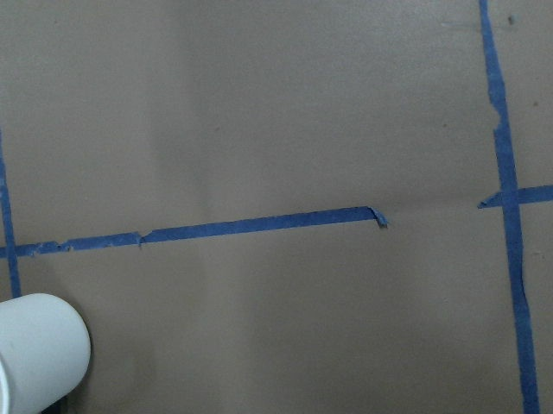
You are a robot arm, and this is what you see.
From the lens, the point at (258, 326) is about 29.9 cm away.
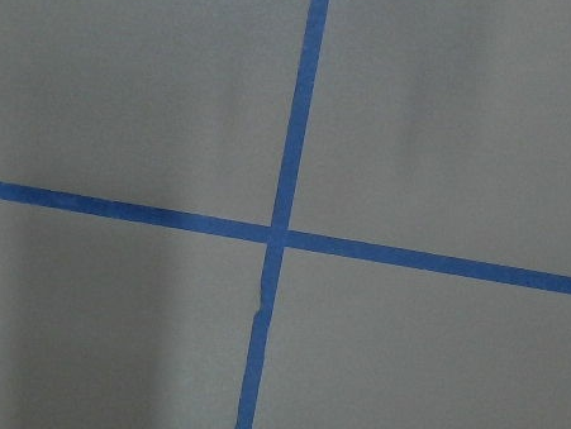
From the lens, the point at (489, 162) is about 33.4 cm away.
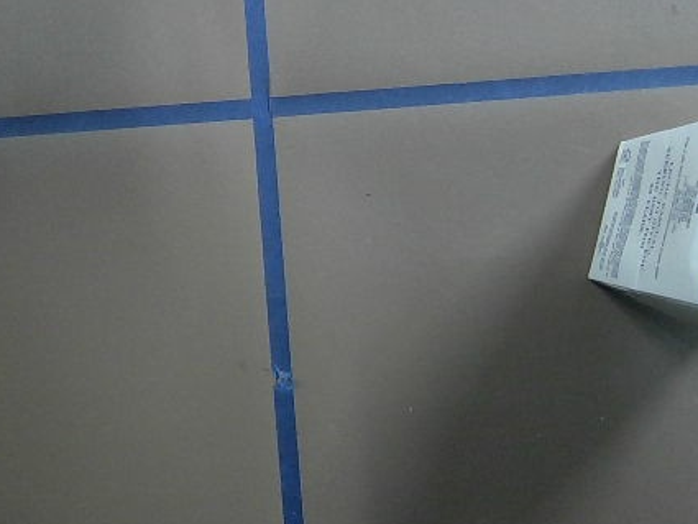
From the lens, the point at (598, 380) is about 38.4 cm away.
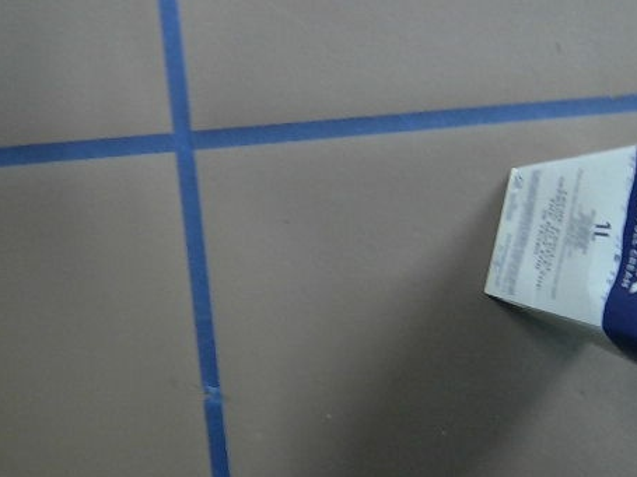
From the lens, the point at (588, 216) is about 27.5 cm away.
